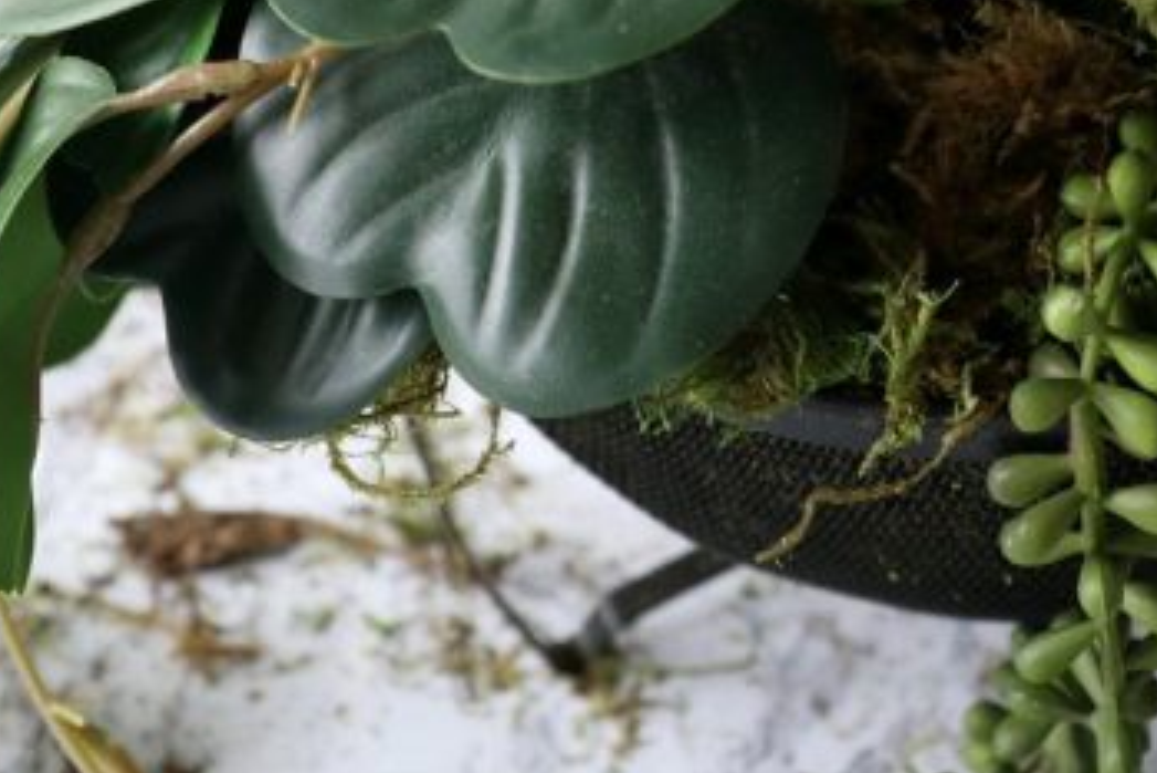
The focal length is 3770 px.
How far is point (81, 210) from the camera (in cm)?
56.3
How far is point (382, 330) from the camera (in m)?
0.56
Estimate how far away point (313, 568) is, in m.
0.73
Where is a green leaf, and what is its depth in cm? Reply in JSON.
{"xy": [558, 197], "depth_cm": 54.7}
